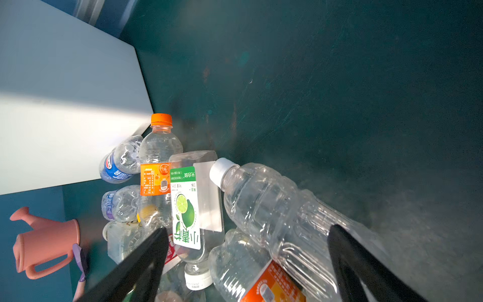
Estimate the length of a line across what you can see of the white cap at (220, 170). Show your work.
Actual span ≈ 2.9 cm
Edge pixels: (212, 181), (230, 160)
Span in the image = √((230 − 212)² + (181 − 160)²) = 28 px
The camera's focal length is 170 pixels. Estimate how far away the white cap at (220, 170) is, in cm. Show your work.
Depth = focal length × actual span ÷ span in the image = 170 × 2.9 ÷ 28 = 17.6 cm
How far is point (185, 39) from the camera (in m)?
0.293
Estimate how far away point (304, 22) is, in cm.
18.4
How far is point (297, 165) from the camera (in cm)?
18.2
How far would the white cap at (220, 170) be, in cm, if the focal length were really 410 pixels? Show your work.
Depth = focal length × actual span ÷ span in the image = 410 × 2.9 ÷ 28 = 42.5 cm
